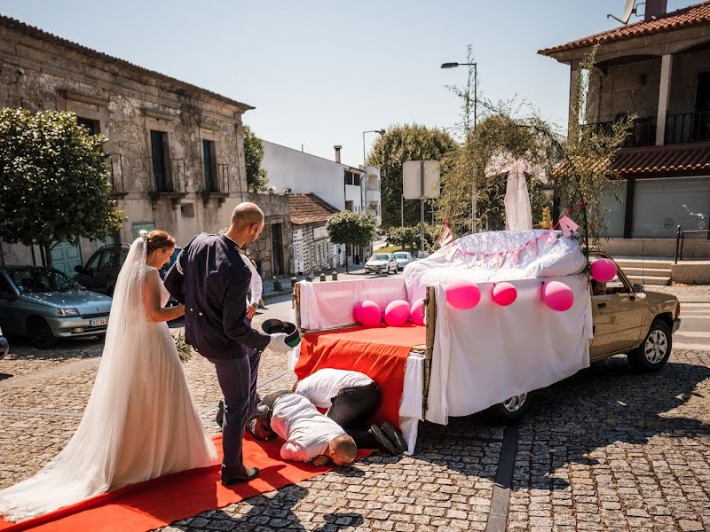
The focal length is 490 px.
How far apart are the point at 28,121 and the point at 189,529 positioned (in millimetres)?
11693

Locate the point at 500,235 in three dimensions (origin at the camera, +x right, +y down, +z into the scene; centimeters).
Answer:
(200, -42, 669)

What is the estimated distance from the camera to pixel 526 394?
5.19 meters

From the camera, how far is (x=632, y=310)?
6.32 metres

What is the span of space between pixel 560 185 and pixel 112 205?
10668 millimetres

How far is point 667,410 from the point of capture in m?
5.33

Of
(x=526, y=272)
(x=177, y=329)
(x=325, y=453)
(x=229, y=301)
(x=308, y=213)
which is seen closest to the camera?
(x=229, y=301)

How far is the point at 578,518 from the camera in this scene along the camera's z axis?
3364 mm

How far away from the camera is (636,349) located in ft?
21.8

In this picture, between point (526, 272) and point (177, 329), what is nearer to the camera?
point (526, 272)

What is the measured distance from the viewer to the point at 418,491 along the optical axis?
3.76 m

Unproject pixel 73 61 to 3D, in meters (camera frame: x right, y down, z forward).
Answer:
(-8.86, -6.44, 15.40)

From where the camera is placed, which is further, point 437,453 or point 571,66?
point 571,66

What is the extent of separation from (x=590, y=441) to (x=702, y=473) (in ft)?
2.96

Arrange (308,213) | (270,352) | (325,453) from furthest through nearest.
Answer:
(308,213) → (270,352) → (325,453)

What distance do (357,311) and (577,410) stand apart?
278cm

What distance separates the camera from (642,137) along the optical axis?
18.4 meters

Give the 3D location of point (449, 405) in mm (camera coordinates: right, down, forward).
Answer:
(869, 1283, 4456)

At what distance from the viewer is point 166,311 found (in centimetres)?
389

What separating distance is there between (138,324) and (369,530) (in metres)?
2.33

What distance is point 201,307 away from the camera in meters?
3.71

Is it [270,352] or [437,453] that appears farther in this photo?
[270,352]

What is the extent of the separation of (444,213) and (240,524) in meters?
6.29
